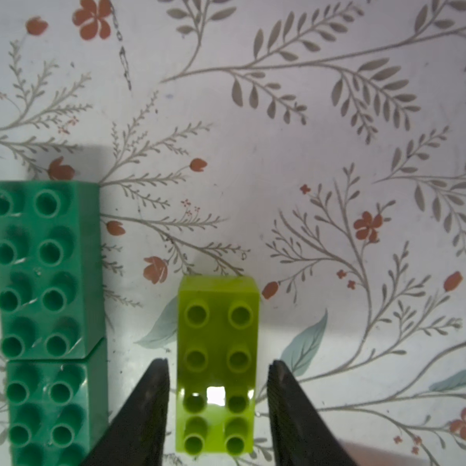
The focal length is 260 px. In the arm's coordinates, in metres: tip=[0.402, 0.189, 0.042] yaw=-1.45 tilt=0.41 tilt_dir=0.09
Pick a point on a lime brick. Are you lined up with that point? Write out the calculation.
Lime brick: at (216, 319)
Going straight down, the gripper lands at: (219, 375)
Offset right in the picture ~ -0.002 m
Offset up in the picture ~ 0.020 m
Picture right, in the arm's axes = (cos(yaw), sin(yaw)) = (cos(-1.45), sin(-1.45)) = (0.121, -0.993)
Picture up, in the arm's axes = (-sin(yaw), cos(yaw)) = (0.993, 0.121)
Move = offset right * picture right + offset up * picture up = -0.002 * (0.121, -0.993) + 0.020 * (0.993, 0.121) = (0.020, 0.004) m
Target = tip + move = (0.402, 0.189) + (0.020, 0.004) = (0.422, 0.193) m
Length of the move = sqrt(0.020**2 + 0.004**2) = 0.02040 m
Lined up (within 0.02 m)? 0.02040 >= 0.02, so no
